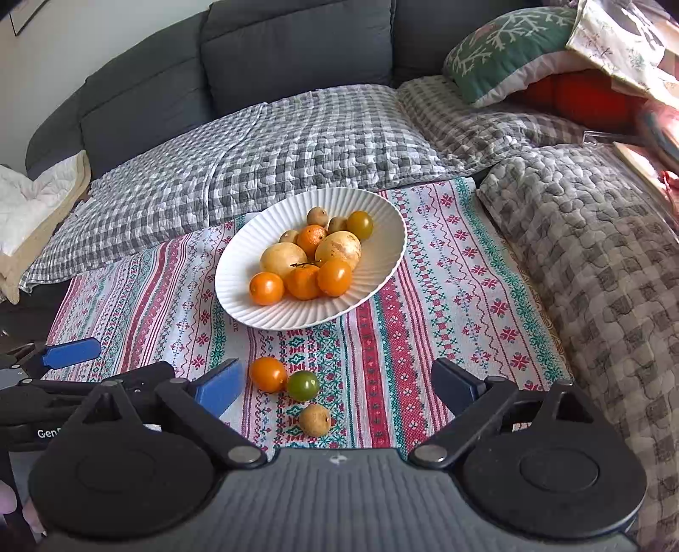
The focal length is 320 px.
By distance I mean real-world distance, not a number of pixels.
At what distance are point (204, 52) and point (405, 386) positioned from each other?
1.041 metres

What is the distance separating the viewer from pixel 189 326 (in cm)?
34.5

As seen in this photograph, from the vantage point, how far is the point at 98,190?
785 millimetres

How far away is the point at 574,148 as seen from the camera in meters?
0.302

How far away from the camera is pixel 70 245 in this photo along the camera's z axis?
0.546m

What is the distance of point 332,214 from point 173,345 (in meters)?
0.246

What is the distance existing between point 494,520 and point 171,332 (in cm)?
37.4

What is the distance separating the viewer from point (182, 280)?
39.8cm

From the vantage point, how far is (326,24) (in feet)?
2.024

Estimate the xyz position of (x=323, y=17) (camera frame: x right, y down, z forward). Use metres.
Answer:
(-0.036, -0.716, 0.606)

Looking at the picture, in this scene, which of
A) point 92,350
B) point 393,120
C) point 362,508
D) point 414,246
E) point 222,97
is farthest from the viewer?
point 222,97

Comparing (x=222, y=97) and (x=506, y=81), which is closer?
(x=506, y=81)

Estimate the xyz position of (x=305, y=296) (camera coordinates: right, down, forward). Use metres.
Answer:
(-0.030, 0.008, 0.300)

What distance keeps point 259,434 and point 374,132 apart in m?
0.444

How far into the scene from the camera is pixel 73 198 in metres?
0.818

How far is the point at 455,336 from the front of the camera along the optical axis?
0.262 metres

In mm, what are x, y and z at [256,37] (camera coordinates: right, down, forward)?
(-224, -701, 656)

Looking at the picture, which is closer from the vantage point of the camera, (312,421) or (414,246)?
(312,421)

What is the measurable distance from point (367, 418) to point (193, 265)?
1.030 feet

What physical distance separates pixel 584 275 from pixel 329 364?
0.247 m

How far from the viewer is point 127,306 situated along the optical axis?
40.4cm

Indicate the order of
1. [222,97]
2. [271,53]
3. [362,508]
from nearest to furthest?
1. [362,508]
2. [271,53]
3. [222,97]

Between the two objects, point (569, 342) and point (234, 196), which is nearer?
point (569, 342)
